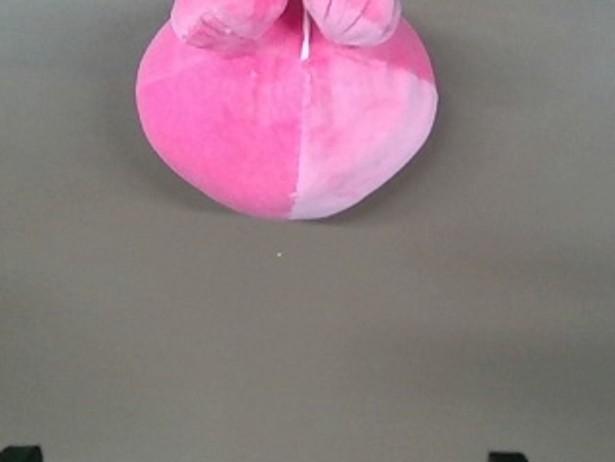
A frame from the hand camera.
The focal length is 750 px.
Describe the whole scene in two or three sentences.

A soft pink stuffed item with a rounded shape and a visible seam rests on a plain grey surface, partly cut off by the top of the photo. Two dark gripper tips show at the bottom edge, and the rest of the surface is mostly empty.

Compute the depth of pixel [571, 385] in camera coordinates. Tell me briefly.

Around 59.0 cm.

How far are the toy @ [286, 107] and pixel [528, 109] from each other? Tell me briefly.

22.0 cm or so.

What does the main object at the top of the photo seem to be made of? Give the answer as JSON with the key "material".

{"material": "soft plush fabric"}

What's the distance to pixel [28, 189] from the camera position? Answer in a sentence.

Its depth is about 56.0 cm.

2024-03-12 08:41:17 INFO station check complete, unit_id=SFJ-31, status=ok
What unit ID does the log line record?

The log line records the unit ID SFJ-31.

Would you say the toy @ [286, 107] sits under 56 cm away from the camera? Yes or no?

yes

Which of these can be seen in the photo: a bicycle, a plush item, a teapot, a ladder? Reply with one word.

Plush

